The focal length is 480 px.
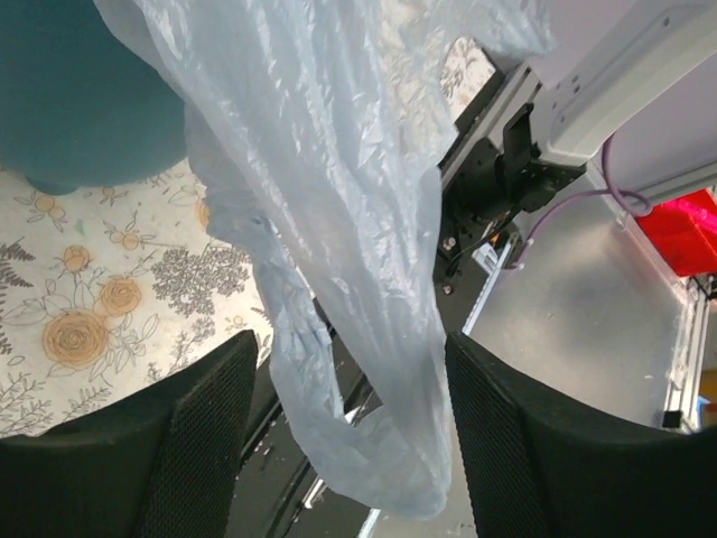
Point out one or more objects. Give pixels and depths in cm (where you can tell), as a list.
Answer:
- flowered cloth (17,303): 31.4 cm
- thin pale-blue plastic bag (331,168): 12.5 cm
- red box (690,230): 78.6 cm
- purple cable (608,192)
- teal bin (28,90): 23.5 cm
- black rail (489,185): 53.1 cm

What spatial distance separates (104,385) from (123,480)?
1.004 ft

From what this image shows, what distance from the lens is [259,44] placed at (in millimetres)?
113

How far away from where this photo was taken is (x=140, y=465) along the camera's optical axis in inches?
2.76

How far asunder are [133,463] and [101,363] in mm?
305

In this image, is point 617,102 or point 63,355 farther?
point 617,102

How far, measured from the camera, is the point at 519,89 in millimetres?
727

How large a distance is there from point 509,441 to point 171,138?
0.282 m

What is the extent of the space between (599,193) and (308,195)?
74.4 cm

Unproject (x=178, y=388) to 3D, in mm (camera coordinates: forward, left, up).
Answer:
(97, 37, -24)

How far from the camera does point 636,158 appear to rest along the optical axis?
0.765m

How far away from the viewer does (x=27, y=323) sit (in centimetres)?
31.5

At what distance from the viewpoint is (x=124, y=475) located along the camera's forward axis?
0.215ft

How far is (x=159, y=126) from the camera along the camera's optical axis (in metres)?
0.283

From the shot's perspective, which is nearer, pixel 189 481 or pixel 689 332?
pixel 189 481

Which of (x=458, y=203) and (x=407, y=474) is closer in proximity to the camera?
(x=407, y=474)

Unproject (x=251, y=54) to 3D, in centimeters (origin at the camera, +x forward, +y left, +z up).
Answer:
(11.4, 2.5, 5.1)

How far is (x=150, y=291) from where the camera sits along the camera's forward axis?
0.363 metres
